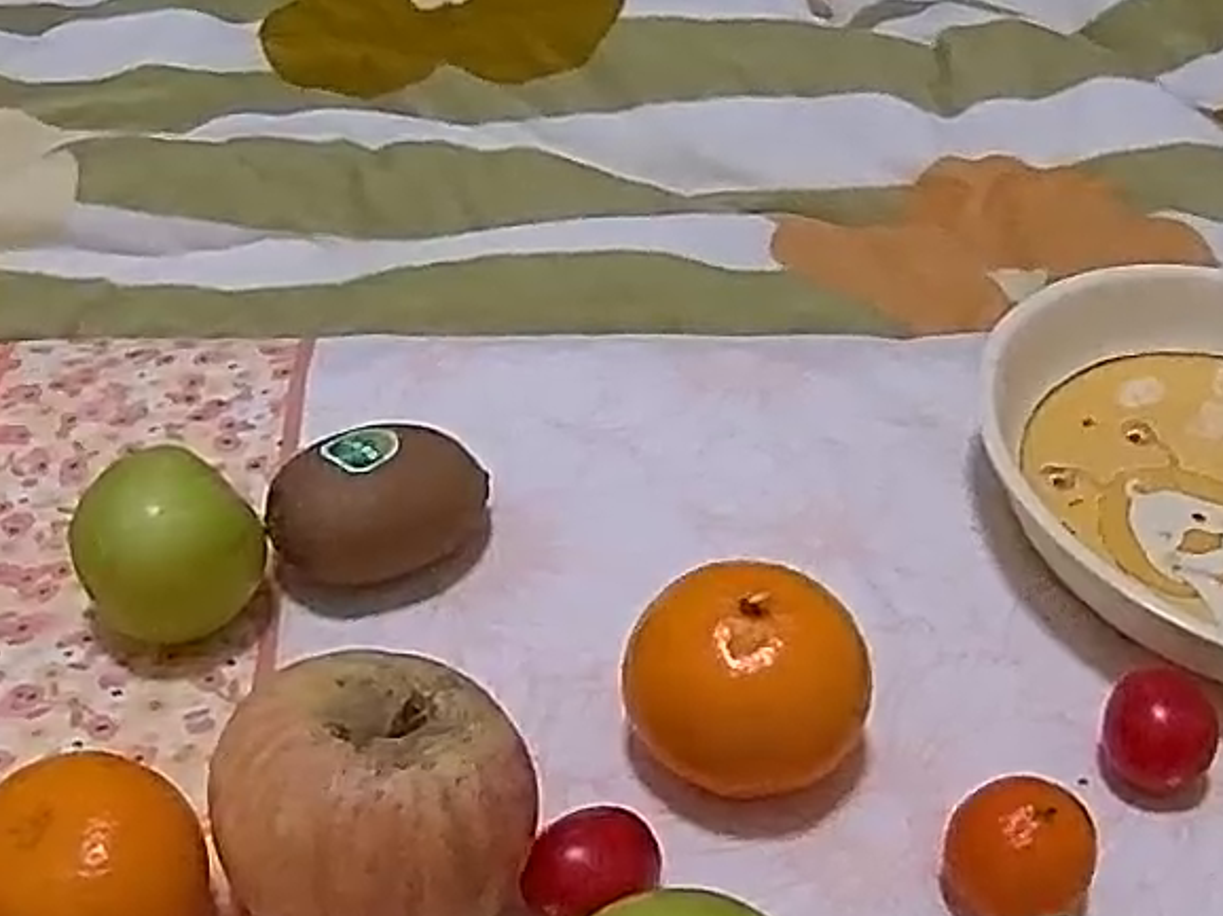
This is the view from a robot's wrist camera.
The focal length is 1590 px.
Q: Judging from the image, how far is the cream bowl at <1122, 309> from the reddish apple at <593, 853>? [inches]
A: 11.5 in.
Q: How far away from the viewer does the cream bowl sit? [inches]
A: 20.0 in.
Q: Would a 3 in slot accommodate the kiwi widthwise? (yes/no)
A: Yes.
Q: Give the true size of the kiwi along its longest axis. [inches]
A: 2.4 in.
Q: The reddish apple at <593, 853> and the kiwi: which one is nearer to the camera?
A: The reddish apple.
